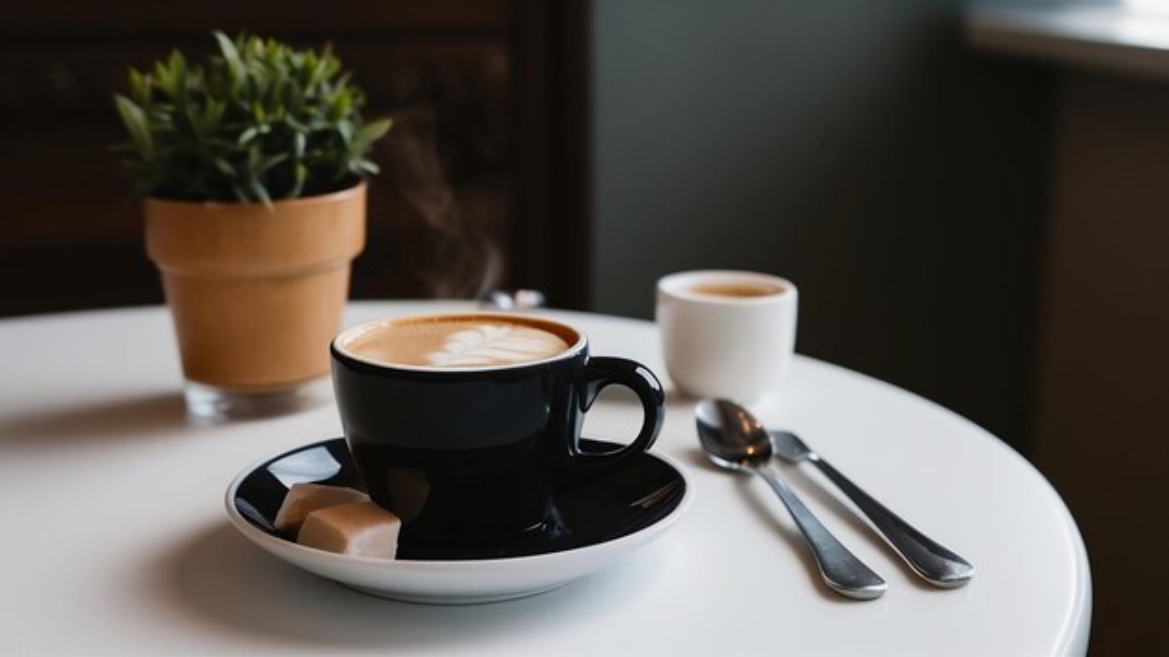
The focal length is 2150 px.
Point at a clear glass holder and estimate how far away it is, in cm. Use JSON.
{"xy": [251, 402], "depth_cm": 87.6}
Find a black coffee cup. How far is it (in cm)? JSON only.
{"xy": [480, 430], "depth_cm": 69.0}
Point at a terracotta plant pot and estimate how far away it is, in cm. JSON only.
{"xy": [256, 284], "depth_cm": 86.1}
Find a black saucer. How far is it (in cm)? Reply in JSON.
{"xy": [563, 532], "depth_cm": 70.6}
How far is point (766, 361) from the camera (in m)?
0.88
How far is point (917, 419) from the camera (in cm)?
86.5
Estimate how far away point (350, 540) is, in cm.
66.6
